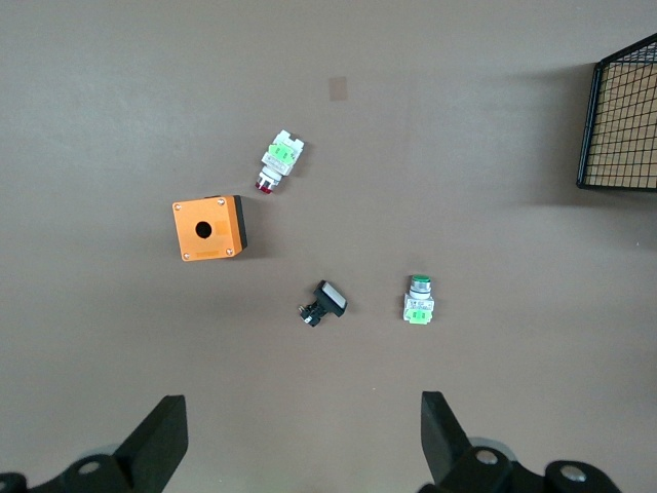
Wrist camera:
Estimate the distance from the camera to pixel [307, 128]. Answer in a sentence. Along the camera's viewing axis, pixel [307, 128] is 53.5 cm out.
How far does the camera sit from pixel [554, 125]? Answer in a sentence. The depth of pixel [554, 125] is 51.5 cm.
Let me know the depth of pixel [149, 368]. Answer in a sentence. Pixel [149, 368] is at a depth of 61.9 cm.
Give the depth of pixel [263, 396] relative to the camera. Answer in a sentence. Pixel [263, 396] has a depth from the camera of 61.6 cm.
Estimate depth: pixel [565, 21]. Answer in a sentence. The range from the camera to pixel [565, 21] is 49.1 cm.
